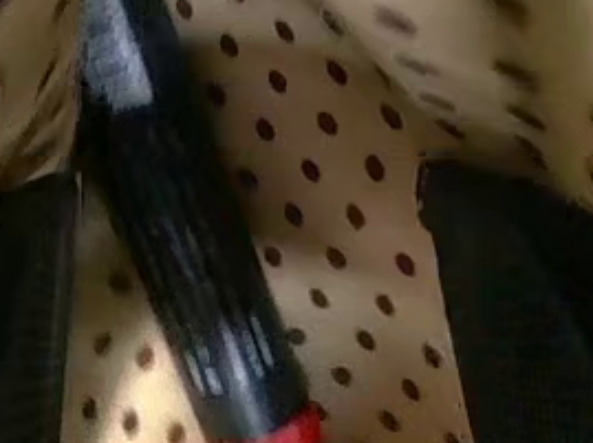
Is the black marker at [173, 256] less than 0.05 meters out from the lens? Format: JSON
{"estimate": false}

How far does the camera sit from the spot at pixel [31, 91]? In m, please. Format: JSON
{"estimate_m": 0.084}

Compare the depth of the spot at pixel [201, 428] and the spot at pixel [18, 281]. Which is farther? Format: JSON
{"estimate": "spot at pixel [201, 428]"}

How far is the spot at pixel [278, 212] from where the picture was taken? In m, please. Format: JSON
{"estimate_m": 0.120}

